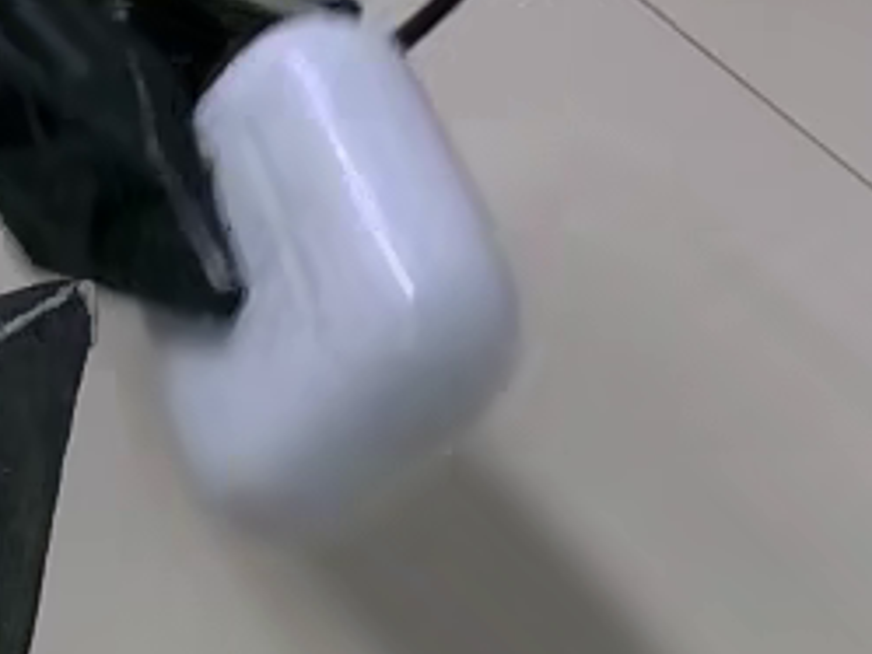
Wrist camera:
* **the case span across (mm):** 37
